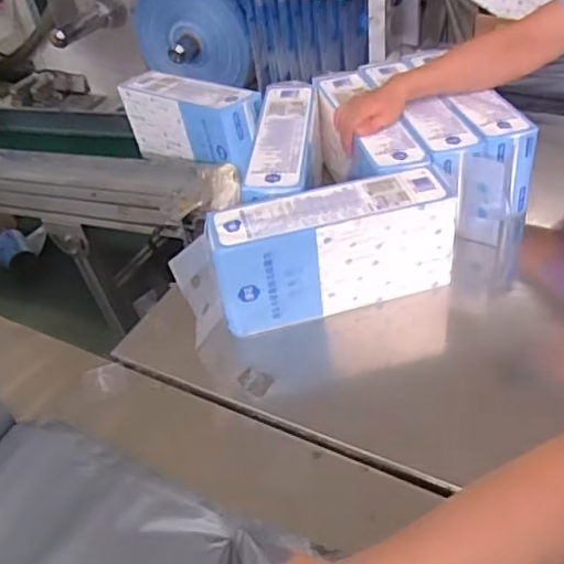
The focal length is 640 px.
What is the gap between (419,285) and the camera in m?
0.90

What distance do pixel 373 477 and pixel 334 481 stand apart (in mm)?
45

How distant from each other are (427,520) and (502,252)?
63.0 cm

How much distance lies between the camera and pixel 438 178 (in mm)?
857

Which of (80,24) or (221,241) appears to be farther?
(80,24)

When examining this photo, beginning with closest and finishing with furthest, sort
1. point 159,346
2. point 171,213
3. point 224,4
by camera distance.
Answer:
point 159,346, point 171,213, point 224,4

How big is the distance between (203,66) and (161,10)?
0.660 feet

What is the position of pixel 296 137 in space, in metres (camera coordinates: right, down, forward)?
(0.023, -0.218, 0.952)

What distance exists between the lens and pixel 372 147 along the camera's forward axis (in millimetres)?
914

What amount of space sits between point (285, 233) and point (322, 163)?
40.5 centimetres

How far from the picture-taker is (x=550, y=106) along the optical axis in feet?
4.07

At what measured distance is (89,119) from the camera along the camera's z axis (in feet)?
4.45

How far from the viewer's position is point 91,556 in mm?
671

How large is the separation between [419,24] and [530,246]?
1103 mm

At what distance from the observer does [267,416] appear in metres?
0.80

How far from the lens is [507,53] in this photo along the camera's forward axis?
97.9 cm

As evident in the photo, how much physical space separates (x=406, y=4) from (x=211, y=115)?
1.18m

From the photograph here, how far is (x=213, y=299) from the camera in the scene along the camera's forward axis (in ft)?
2.76

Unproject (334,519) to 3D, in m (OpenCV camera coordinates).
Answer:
(0.060, 0.262, 0.723)

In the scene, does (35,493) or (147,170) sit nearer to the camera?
(35,493)

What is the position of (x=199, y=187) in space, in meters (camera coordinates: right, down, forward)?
(-0.137, -0.161, 1.081)

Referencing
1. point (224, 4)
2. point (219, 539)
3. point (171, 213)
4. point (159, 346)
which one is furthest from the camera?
point (224, 4)

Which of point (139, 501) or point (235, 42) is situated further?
point (235, 42)
